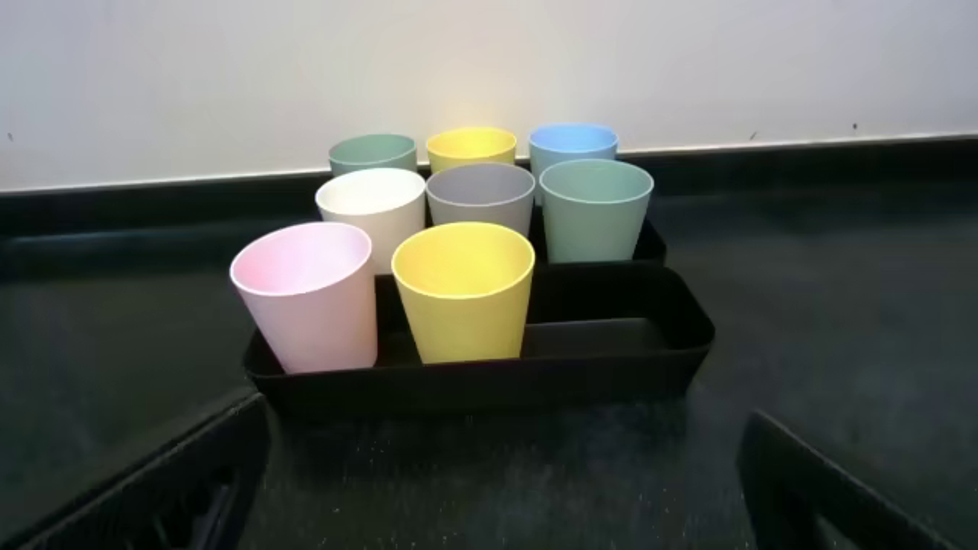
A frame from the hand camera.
Operator: How much farther forward along the approach axis is the cup-filled tray at (x=505, y=381) than the fingertips, in millimeters? Tell me briefly.
Robot: 145 millimetres along the approach axis.
Operator: Side offset from my fingertips to the cup-filled tray at (x=505, y=381), in millimeters? Reply in plain English.
Robot: 5 millimetres right to line up with the cup-filled tray at (x=505, y=381).
